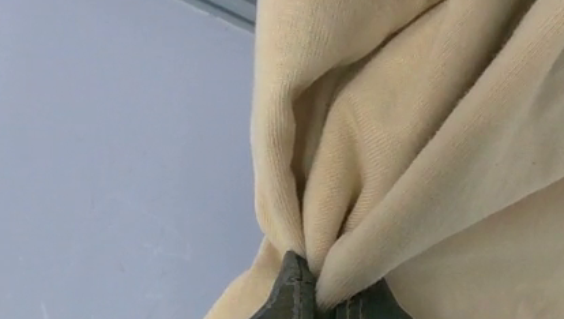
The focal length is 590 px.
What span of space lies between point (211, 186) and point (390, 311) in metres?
0.438

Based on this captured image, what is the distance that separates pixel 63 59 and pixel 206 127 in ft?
0.422

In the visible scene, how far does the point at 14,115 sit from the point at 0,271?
108 mm

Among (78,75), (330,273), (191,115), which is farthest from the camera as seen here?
(191,115)

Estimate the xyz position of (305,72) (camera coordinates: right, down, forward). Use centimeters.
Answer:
(0.5, -1.8, 12.2)

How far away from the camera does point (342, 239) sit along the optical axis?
115 millimetres

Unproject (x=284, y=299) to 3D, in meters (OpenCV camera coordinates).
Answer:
(0.001, 0.025, 0.105)

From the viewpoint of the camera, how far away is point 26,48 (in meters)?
0.442

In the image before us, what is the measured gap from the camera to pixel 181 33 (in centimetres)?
52.7

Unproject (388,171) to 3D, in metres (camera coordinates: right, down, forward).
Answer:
(0.022, 0.002, 0.116)

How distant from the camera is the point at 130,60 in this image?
49.3 centimetres

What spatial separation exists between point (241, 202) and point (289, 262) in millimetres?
425

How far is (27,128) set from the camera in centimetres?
43.7

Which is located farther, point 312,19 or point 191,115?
point 191,115

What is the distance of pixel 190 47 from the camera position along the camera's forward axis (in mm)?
531

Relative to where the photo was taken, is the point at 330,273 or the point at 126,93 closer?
the point at 330,273

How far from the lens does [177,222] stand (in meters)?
0.504

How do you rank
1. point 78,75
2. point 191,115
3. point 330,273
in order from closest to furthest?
point 330,273 < point 78,75 < point 191,115

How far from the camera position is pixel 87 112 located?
1.527ft

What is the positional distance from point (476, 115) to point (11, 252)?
0.388 meters

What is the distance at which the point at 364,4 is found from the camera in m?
0.119

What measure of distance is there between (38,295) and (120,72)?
179mm
